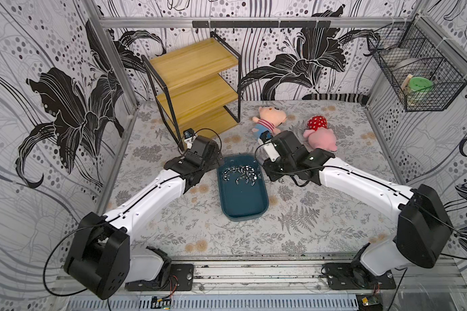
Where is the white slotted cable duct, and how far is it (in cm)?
(121, 302), 71.9 cm
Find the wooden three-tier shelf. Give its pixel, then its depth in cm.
(197, 86), 107.1 cm
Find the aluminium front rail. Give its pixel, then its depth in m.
(221, 276), 0.768 m
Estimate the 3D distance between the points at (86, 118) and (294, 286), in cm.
89.4
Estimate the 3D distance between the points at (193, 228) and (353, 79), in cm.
96.7
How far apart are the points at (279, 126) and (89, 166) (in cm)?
77.2
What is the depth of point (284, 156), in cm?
67.1
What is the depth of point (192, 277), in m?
0.751
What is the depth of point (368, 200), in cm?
50.7
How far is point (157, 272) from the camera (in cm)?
63.4
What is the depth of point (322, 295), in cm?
72.4
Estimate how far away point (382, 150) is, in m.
1.055
